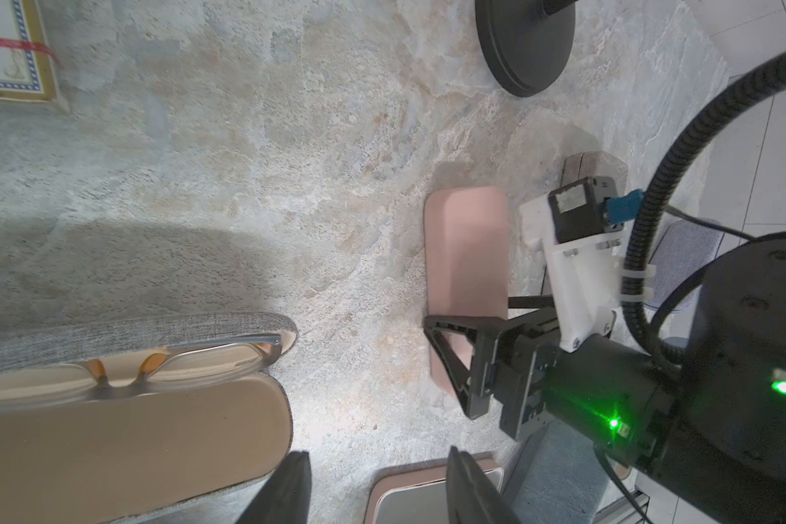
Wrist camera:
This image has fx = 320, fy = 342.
Query: Could you work out how far sideways the hand needs to shift to line up with the pink case at [463, 246]?
A) right 6.2 cm B) left 6.2 cm
Result: A)
Query: Determine how far the end effector tips are from the open tan case at [107, 450].
A) 15.1 cm B) 27.5 cm C) 50.1 cm D) 8.3 cm
Result: A)
Query: What's the approach distance from the fingertips to the pink case at [463, 246]?
A) 7.5 cm B) 16.3 cm C) 3.4 cm
Result: B)
